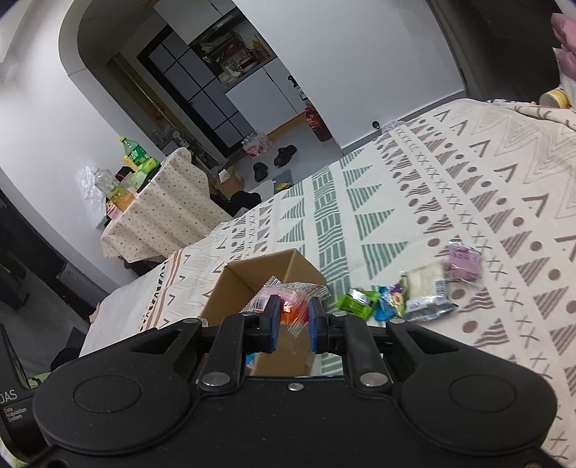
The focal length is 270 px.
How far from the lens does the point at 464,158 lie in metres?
0.383

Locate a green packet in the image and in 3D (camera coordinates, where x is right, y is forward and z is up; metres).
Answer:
[356,301], at (0.077, 0.322, -0.081)

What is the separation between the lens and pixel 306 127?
2.355 metres

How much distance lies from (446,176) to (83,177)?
214.2 cm

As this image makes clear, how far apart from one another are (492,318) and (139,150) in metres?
1.291

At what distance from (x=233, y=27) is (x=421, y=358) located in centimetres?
327.3

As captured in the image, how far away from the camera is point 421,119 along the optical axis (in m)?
0.535

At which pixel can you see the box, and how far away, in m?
(248,284), 0.453 m

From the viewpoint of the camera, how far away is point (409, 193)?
1.378 ft

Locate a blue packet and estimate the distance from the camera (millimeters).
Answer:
(389,305), 297 millimeters

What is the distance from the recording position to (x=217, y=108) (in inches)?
116.96

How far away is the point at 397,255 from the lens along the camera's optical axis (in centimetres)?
36.3

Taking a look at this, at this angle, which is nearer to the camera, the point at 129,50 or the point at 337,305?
the point at 337,305

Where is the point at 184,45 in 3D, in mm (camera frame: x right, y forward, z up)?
(-1299, 2367, 2244)

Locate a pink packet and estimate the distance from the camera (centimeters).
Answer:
(464,261), 26.2 centimeters

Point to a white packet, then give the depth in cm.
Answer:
(427,284), 27.6 cm

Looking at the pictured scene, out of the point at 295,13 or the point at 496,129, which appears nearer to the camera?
the point at 496,129

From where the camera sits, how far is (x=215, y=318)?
387mm

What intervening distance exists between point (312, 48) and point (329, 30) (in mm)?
140

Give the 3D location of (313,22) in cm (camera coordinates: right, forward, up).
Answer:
(9.3, 105.9, 110.1)

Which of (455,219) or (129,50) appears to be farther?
(129,50)

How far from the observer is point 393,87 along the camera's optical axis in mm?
1281
